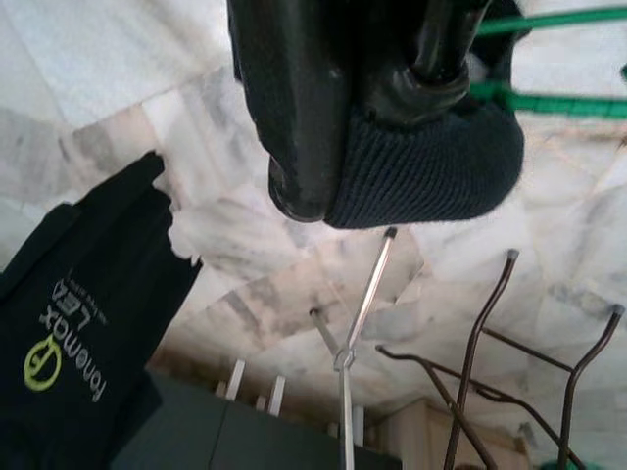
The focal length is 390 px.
Q: Is the surface at (x=112, y=189) nearer the camera than the surface at (x=360, y=246), or is it the reverse?
A: The surface at (x=112, y=189).
Q: By how much does the camera's distance to the surface at (x=231, y=232) exceed its distance to the surface at (x=394, y=209) in centimetres?
A: Approx. 106 centimetres.
Q: Give me the range from the camera to the surface at (x=451, y=243). Answer in centimetres.
A: Approx. 106 centimetres.
Q: If you measured straight from the surface at (x=360, y=246) to the surface at (x=231, y=232) with a ruler, what would you get in centimetres?
A: Approx. 37 centimetres.
